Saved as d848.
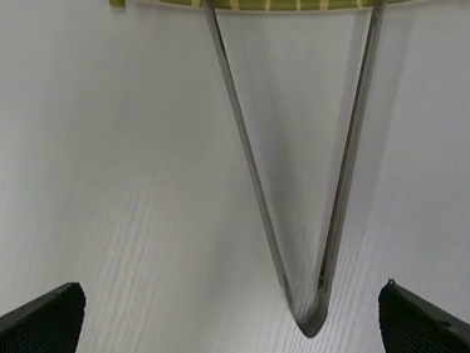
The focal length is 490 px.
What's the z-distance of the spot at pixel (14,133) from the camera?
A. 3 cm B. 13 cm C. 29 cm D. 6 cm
C.
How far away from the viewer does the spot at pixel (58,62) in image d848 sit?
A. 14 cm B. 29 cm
B.
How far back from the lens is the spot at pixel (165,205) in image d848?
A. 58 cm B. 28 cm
B.
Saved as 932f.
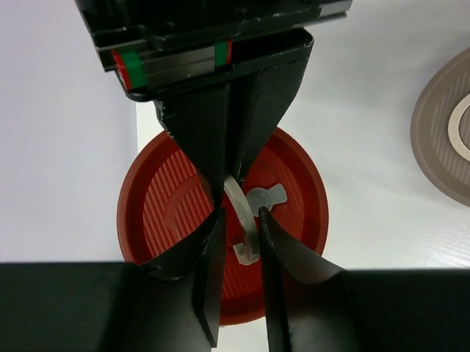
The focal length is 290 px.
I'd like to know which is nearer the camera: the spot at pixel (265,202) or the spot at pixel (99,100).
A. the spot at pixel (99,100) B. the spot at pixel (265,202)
B.
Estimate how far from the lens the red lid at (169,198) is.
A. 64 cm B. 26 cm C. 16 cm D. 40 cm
C.
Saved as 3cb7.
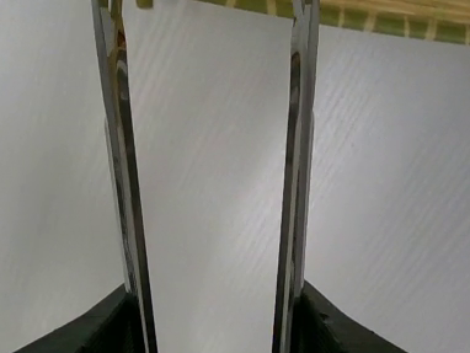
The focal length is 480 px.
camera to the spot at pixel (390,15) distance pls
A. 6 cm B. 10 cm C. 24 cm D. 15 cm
C.
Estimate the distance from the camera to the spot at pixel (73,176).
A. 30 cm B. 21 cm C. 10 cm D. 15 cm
A.
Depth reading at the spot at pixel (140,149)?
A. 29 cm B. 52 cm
A.
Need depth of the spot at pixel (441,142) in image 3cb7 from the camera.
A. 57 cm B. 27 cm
B.
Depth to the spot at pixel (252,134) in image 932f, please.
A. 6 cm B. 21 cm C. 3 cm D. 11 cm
D.
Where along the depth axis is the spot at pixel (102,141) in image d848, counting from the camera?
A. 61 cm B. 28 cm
B.
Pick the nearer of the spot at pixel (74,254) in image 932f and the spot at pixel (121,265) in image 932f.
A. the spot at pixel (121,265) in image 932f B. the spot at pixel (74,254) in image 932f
A.
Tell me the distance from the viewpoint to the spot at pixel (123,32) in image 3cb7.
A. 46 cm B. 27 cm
B.
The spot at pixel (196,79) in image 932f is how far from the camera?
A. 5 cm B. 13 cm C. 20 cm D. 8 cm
D.
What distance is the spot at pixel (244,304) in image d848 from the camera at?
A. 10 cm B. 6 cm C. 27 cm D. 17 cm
C.
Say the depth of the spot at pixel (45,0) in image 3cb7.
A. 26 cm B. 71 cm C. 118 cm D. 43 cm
A.
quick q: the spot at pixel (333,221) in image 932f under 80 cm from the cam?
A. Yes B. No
A.
